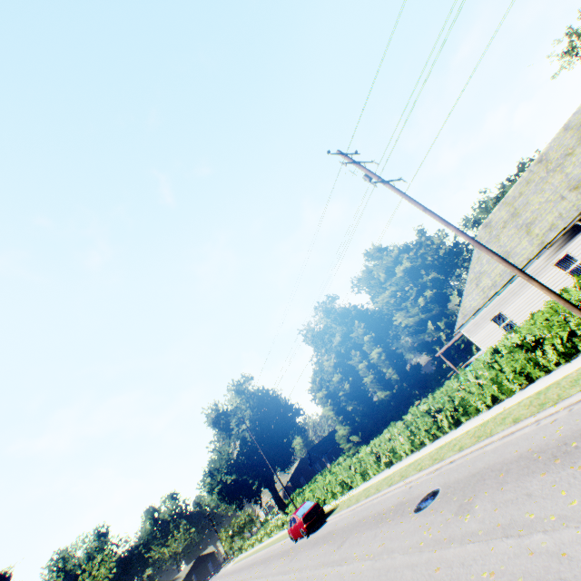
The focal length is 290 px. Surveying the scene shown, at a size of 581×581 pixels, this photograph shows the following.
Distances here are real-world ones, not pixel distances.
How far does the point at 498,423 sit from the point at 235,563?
215 feet

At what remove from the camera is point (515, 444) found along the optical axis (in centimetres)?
800

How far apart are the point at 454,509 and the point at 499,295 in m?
16.0

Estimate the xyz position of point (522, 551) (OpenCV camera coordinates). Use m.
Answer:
(3.66, 4.11, 4.58)

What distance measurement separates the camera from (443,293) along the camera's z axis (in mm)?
46656

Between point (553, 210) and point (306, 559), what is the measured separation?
23477mm

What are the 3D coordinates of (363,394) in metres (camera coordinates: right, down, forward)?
(10.62, 15.11, 42.22)

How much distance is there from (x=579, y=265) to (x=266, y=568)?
2945 cm

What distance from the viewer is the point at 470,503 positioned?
7078mm

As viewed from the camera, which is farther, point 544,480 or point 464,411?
point 464,411

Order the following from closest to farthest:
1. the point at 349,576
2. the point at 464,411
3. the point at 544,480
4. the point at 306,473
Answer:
1. the point at 544,480
2. the point at 349,576
3. the point at 464,411
4. the point at 306,473

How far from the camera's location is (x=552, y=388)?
9.01m

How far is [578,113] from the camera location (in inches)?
685

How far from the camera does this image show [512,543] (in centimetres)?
489

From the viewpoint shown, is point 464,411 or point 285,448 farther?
point 285,448

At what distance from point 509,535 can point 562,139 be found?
74.8ft

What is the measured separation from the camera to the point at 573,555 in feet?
12.7

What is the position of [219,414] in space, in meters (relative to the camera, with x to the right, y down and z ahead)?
(-13.75, 23.90, 56.03)

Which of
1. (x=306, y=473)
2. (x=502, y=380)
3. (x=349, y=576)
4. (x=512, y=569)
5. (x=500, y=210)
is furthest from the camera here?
(x=306, y=473)

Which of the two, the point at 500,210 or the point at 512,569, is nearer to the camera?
the point at 512,569

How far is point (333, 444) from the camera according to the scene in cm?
4759

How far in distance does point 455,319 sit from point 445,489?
4270 cm

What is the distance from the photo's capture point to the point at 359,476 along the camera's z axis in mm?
20922
